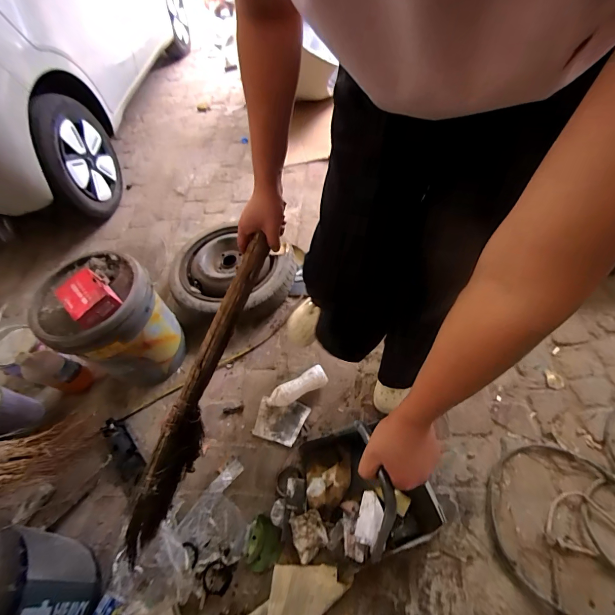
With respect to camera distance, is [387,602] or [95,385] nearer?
[387,602]

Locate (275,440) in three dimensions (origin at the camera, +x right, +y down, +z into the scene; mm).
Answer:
(-92, 381, 957)

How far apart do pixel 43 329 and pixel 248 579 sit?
79.1 centimetres

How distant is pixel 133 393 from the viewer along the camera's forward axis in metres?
1.09

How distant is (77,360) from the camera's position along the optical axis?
105.7 cm

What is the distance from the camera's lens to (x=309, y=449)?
36.32 inches

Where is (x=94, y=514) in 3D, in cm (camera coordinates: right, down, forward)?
(-58.0, 56.5, 91.2)

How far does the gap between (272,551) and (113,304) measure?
0.71 meters

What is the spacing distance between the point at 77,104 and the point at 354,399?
1.64 metres

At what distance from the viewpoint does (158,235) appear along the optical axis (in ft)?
4.81

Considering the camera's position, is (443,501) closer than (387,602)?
No

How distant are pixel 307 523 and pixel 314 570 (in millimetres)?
93

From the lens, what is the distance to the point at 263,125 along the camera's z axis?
18.83 inches

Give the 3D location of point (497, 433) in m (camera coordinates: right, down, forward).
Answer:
(0.518, 0.344, 0.910)

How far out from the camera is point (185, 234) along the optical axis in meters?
1.49

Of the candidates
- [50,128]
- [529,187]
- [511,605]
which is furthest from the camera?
[50,128]

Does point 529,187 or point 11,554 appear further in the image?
point 11,554

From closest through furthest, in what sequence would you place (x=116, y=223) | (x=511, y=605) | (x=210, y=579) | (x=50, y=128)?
(x=511, y=605) → (x=210, y=579) → (x=50, y=128) → (x=116, y=223)

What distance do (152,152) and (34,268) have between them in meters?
0.88

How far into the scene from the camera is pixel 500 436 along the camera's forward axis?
2.969ft

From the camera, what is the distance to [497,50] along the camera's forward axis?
19.3 centimetres

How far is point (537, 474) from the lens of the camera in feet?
2.75

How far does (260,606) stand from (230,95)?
8.716 ft
